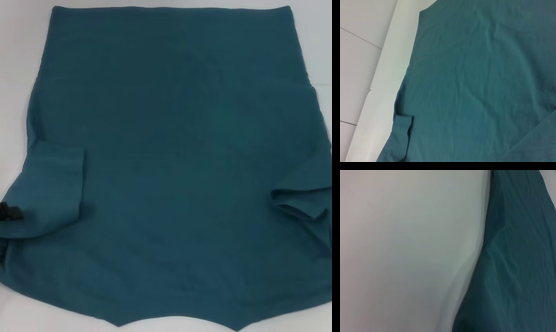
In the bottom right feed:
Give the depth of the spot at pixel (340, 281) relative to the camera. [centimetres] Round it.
12 centimetres
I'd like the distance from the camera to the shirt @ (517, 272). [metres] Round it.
0.32 metres
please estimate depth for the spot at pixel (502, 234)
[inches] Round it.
11 inches
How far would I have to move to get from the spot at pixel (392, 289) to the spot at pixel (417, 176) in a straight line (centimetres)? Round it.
10 centimetres
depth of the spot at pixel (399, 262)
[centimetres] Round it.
15 centimetres
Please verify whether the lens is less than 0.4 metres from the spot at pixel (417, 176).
Yep
